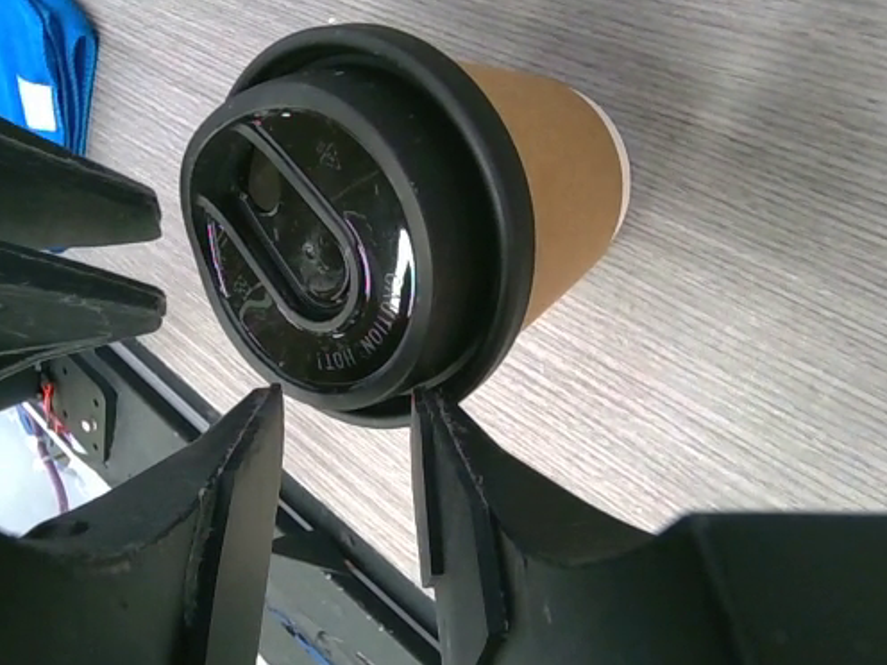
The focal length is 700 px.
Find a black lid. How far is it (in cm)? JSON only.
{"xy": [354, 192], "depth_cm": 13.4}
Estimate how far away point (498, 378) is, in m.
0.254
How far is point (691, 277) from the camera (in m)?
0.199
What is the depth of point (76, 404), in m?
0.491
